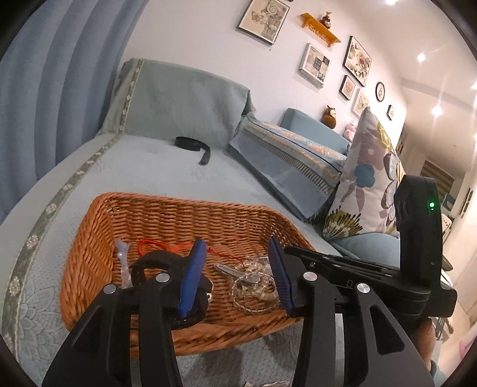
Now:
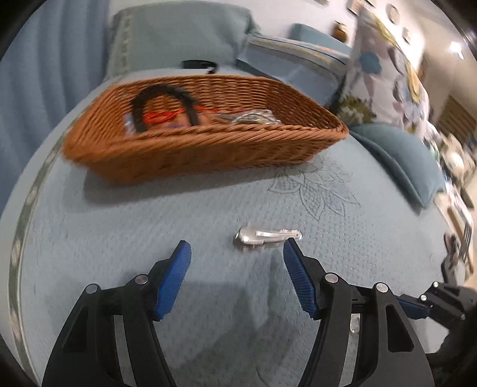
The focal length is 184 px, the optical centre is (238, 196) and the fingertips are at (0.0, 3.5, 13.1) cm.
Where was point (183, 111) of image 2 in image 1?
[177, 241]
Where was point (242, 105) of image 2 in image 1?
[238, 238]
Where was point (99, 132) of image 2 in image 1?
[93, 271]
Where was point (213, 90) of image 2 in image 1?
[212, 221]
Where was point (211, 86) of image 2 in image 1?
[210, 216]
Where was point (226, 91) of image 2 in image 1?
[224, 222]
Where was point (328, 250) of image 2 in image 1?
out of view
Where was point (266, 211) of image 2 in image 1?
[260, 369]
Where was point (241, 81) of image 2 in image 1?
[241, 212]
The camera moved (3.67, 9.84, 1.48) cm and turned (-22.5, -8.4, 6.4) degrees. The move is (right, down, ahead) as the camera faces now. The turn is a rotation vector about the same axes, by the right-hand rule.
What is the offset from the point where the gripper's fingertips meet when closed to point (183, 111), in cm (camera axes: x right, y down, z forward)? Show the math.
In image 1: (177, 241)
Lens distortion: too large to triangulate
Depth by eye ≈ 24.1 cm
Right of the camera ≈ -8.1 cm
Down from the camera ≈ -12.6 cm
From the fingertips = (right, down, depth) − fingertips = (-8.1, -12.6, 24.1) − (0.0, 3.5, 13.1) = (-8.1, -16.1, 11.0) cm
Between the fingers? no
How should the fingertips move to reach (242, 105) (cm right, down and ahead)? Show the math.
In image 1: (238, 238)
Lens distortion: too large to triangulate
Depth by eye ≈ 27.6 cm
Right of the camera ≈ 0.7 cm
Down from the camera ≈ -15.0 cm
From the fingertips = (right, down, depth) − fingertips = (0.7, -15.0, 27.6) − (0.0, 3.5, 13.1) = (0.7, -18.5, 14.5) cm
Between the fingers? no
